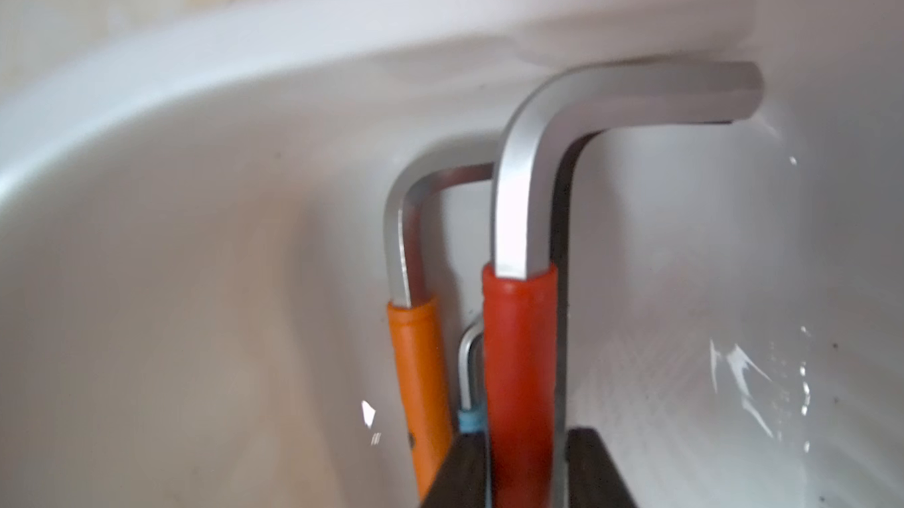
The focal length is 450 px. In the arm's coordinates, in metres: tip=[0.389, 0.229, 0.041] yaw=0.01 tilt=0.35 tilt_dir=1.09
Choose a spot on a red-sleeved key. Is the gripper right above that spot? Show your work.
Red-sleeved key: pixel (516, 371)
Where the gripper would land: (540, 474)
Error right in the image ~ -0.007 m
Error up in the image ~ 0.027 m
Image right, in the arm's axes = (cos(yaw), sin(yaw)) = (cos(0.01), sin(0.01)) = (1.000, 0.010)
Image up, in the arm's axes = (-sin(yaw), cos(yaw)) = (-0.010, 1.000)
Move = error right * image right + error up * image up = -0.007 * (1.000, 0.010) + 0.027 * (-0.010, 1.000) = (-0.007, 0.027) m
Target = tip + move = (0.389, 0.229) + (-0.007, 0.027) = (0.382, 0.256) m
Distance to move = sqrt((-0.007)**2 + 0.027**2) = 0.028 m
Lined up (within 0.02 m)? 0.028 >= 0.02, so no
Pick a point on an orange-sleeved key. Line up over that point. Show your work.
Orange-sleeved key: pixel (420, 371)
Where the gripper would land: (540, 474)
Error right in the image ~ -0.024 m
Error up in the image ~ 0.019 m
Image right, in the arm's axes = (cos(yaw), sin(yaw)) = (cos(0.01), sin(0.01)) = (1.000, 0.010)
Image up, in the arm's axes = (-sin(yaw), cos(yaw)) = (-0.010, 1.000)
Move = error right * image right + error up * image up = -0.024 * (1.000, 0.010) + 0.019 * (-0.010, 1.000) = (-0.024, 0.019) m
Target = tip + move = (0.389, 0.229) + (-0.024, 0.019) = (0.365, 0.248) m
Distance to move = sqrt((-0.024)**2 + 0.019**2) = 0.031 m
Lined up before moving (within 0.02 m)? 0.031 >= 0.02, so no
